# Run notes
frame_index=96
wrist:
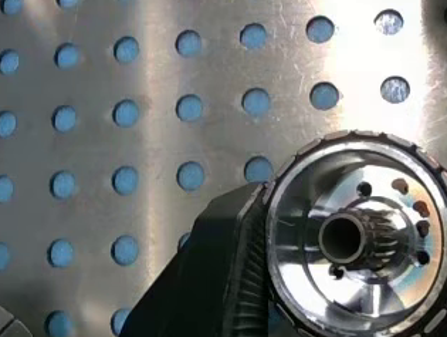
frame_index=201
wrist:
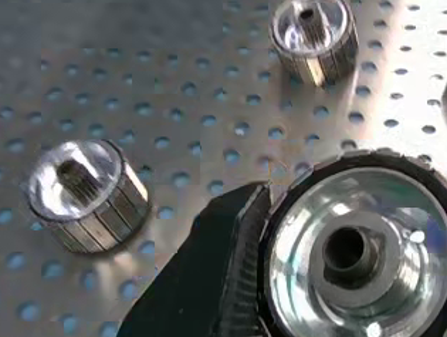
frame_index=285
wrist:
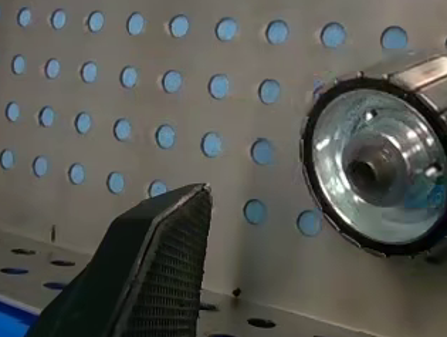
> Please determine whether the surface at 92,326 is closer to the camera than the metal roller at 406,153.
yep
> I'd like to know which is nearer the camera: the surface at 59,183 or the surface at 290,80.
the surface at 290,80
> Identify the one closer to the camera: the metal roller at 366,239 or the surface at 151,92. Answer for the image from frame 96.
the metal roller at 366,239
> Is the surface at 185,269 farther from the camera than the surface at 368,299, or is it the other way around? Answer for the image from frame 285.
the surface at 368,299
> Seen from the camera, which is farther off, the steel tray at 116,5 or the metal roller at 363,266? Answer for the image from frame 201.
the steel tray
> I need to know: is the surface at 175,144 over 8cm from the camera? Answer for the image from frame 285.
yep
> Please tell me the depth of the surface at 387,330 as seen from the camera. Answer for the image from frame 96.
8.8cm
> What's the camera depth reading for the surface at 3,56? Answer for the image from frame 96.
14.9cm
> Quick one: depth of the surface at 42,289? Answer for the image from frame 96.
13.7cm
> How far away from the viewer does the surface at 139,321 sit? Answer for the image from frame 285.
7.4cm
